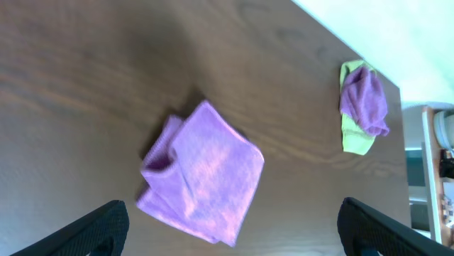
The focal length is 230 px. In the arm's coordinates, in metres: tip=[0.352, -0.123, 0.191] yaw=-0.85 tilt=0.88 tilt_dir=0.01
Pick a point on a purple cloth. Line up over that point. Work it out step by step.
Purple cloth: at (202, 166)
Where the gripper would land: (113, 181)
Gap right in the picture ≈ 0.095 m
Gap up in the picture ≈ 0.017 m
Picture right, in the arm's axes = (cos(yaw), sin(yaw)) = (cos(-0.85), sin(-0.85)) = (0.660, -0.751)
Picture up, in the arm's axes = (-sin(yaw), cos(yaw)) = (0.751, 0.660)
Move = gap right * picture right + gap up * picture up = 0.095 * (0.660, -0.751) + 0.017 * (0.751, 0.660) = (0.075, -0.060) m
New position = tip + move = (0.352, -0.123) + (0.075, -0.060) = (0.427, -0.183) m
Length of the move = sqrt(0.075^2 + (-0.060)^2) = 0.096 m
Already lined up (within 0.02 m)? 0.096 >= 0.02, so no
